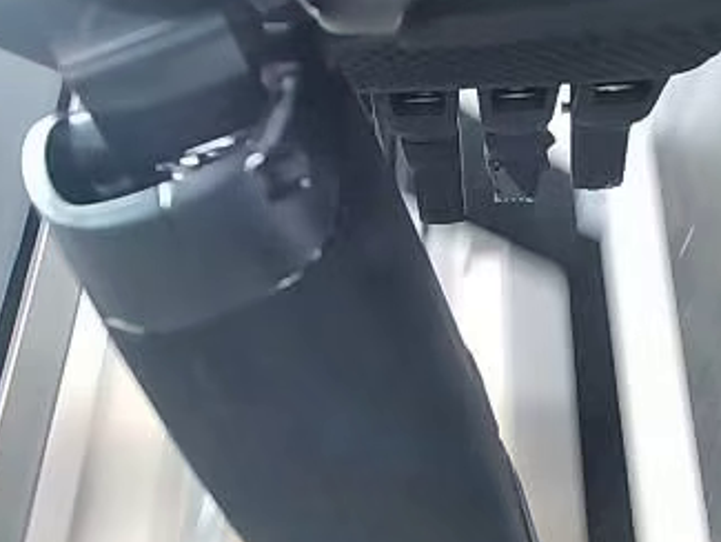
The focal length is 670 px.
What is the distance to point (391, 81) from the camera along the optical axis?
2.94 inches

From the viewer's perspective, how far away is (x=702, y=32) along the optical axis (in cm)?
6.2

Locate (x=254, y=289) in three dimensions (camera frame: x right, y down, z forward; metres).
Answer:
(-0.010, 0.002, 0.065)

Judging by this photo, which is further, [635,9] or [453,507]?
[453,507]

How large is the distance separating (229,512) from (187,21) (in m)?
0.05

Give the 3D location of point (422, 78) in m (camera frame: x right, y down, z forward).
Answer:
(0.007, -0.022, 0.075)

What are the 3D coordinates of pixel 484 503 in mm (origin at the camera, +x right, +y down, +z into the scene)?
(16, 30, 85)

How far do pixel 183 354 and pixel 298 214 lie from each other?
0.060ft

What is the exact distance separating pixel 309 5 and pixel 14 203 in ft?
1.06

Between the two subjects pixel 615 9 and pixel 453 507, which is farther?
pixel 453 507

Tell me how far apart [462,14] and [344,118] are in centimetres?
1.5

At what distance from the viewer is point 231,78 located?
6.1 cm

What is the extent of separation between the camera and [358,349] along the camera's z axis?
0.233ft

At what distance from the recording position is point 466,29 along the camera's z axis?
2.45 inches

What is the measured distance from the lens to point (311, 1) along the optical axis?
5.9 cm

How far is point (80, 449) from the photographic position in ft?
1.09

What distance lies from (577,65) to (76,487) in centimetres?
32.4

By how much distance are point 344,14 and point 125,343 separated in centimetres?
3.8

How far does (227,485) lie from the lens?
7.7cm

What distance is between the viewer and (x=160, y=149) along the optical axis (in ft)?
0.21
